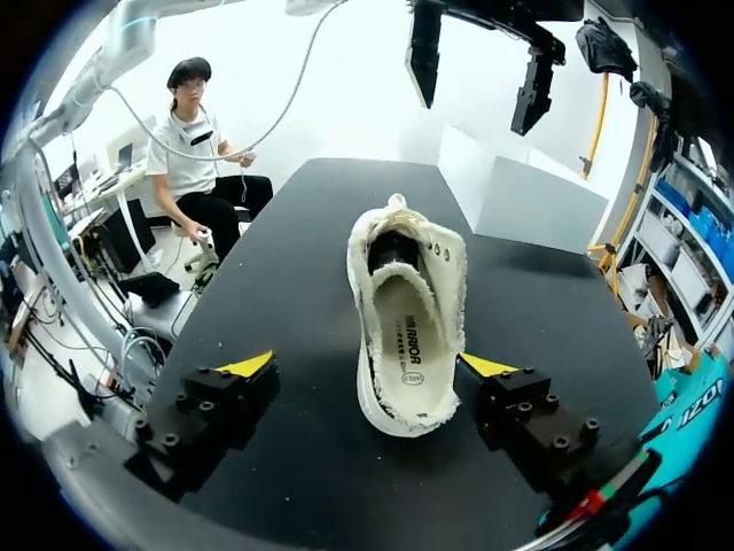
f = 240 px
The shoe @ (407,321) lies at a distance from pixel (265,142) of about 61.8 inches.
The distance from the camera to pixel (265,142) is 50.7 inches.
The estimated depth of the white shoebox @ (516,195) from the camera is 12.4 inches.
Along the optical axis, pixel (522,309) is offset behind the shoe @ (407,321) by 2.6 inches.
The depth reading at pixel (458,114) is 45.3 inches.
